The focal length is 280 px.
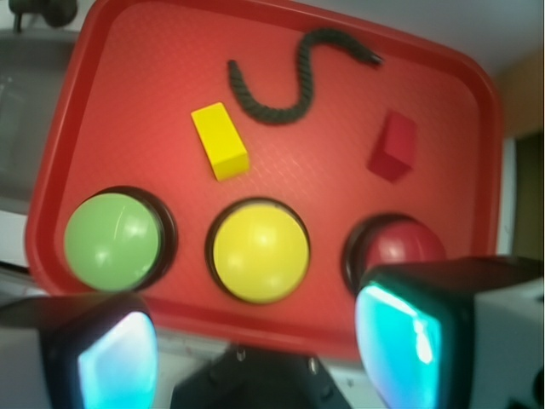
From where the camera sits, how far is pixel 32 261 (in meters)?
0.208

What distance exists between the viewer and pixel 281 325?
0.232 metres

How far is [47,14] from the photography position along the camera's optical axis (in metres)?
0.231

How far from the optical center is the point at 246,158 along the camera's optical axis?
22.5 cm

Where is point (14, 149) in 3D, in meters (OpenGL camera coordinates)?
(-0.216, 0.052, -0.230)

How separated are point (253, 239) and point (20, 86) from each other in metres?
0.255

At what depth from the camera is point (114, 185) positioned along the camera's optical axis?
0.230 meters

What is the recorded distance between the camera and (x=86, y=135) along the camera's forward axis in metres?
0.232

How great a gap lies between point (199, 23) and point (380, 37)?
169mm

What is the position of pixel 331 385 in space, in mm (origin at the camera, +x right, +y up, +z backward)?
(59, -143, -219)

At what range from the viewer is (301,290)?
23.9 cm

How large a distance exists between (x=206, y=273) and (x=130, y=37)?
220mm

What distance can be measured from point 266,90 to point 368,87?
0.097 metres

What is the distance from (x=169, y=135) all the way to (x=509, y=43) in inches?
13.10

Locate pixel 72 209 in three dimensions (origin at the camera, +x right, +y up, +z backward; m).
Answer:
(-0.154, 0.000, -0.226)

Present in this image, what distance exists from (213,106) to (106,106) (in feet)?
0.302

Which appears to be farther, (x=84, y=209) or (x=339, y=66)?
(x=339, y=66)

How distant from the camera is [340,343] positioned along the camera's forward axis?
0.752 feet

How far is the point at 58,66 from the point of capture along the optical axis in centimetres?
23.8

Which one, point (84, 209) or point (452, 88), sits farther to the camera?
point (452, 88)
